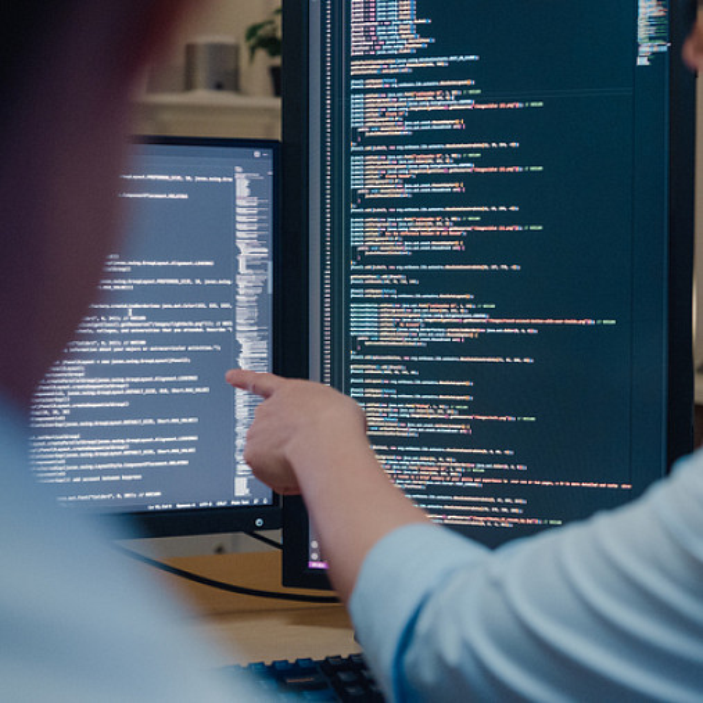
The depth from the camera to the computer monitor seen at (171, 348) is 106.2 cm.
